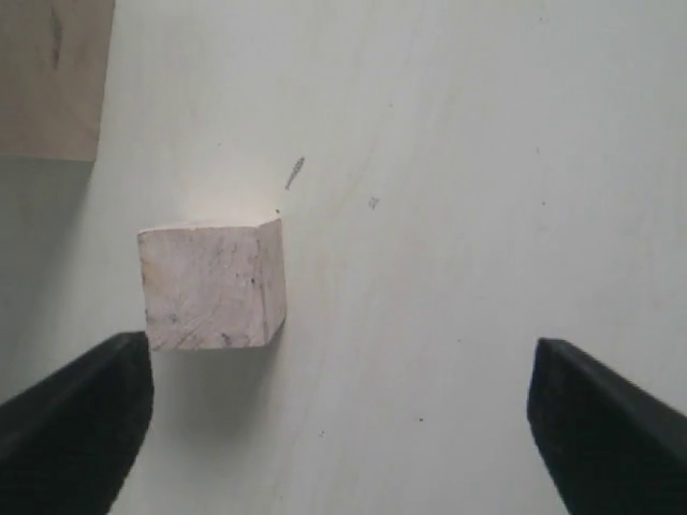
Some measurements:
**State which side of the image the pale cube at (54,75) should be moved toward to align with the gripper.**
Right

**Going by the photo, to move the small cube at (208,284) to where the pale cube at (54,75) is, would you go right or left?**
Left

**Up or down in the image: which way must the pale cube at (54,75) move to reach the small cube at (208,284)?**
Down

